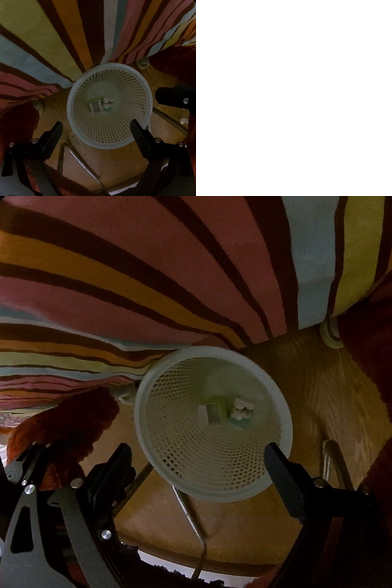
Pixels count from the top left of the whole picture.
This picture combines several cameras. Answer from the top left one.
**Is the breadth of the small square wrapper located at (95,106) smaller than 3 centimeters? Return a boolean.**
false

